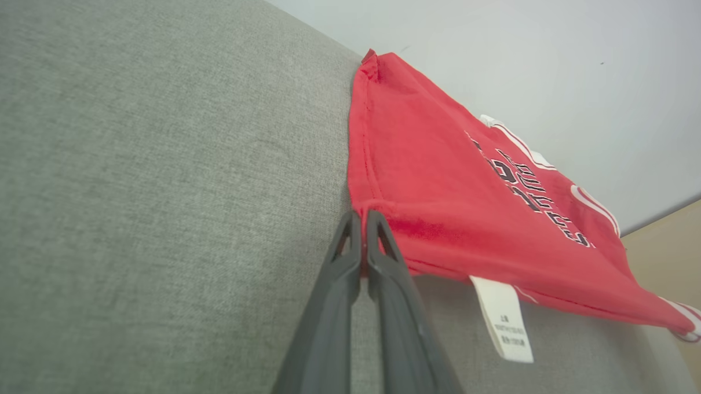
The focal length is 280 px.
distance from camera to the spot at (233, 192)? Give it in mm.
Approx. 130 mm.

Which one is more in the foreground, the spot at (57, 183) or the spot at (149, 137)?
The spot at (57, 183).

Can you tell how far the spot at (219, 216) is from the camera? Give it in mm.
Approx. 121 mm.

